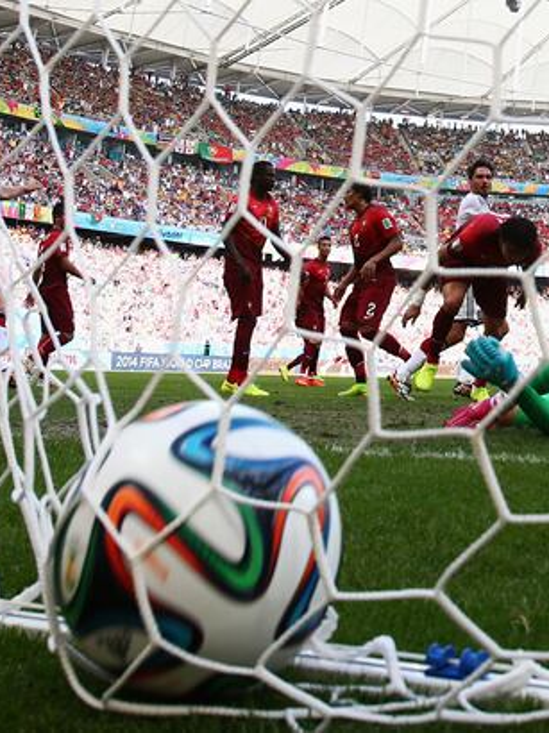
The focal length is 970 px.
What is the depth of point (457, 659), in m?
1.65
